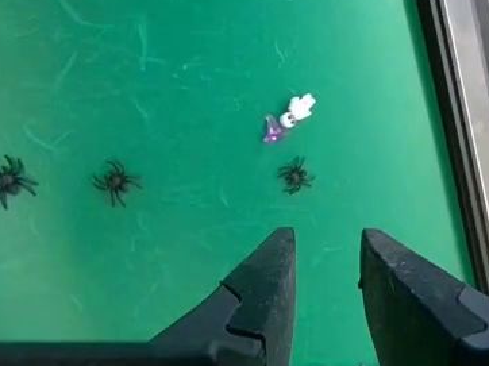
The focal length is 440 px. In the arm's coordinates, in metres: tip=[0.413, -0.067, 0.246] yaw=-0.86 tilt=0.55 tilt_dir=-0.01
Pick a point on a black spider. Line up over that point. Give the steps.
Black spider: pixel (6, 180)
Where the gripper would land: (189, 216)
Error right in the picture ~ -0.122 m
Error up in the picture ~ 0.026 m
Picture right, in the arm's axes = (cos(yaw), sin(yaw)) = (cos(-0.86), sin(-0.86)) = (0.652, -0.758)
Picture up, in the arm's axes = (-sin(yaw), cos(yaw)) = (0.758, 0.652)
Move = error right * picture right + error up * picture up = -0.122 * (0.652, -0.758) + 0.026 * (0.758, 0.652) = (-0.060, 0.109) m
New position = tip + move = (0.413, -0.067) + (-0.060, 0.109) = (0.353, 0.042) m
Distance to move = sqrt((-0.060)**2 + 0.109**2) = 0.124 m
Lined up before the move (within 0.02 m)? 0.124 >= 0.02, so no
